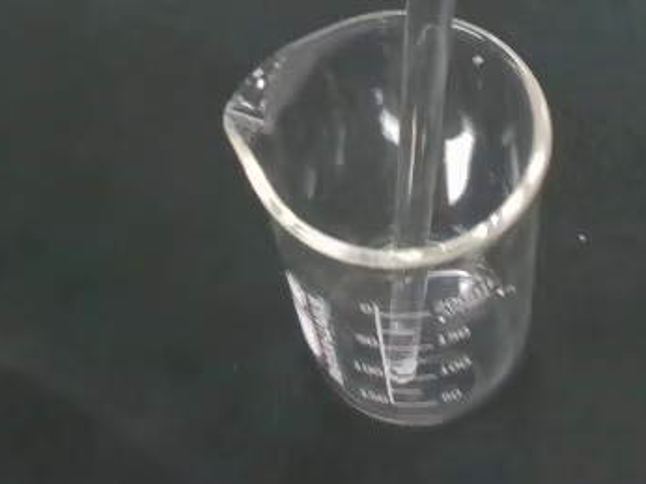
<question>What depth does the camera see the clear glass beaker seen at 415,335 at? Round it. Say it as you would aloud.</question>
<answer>twenty-six centimetres</answer>
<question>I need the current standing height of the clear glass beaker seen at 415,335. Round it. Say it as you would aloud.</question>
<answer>ten centimetres</answer>
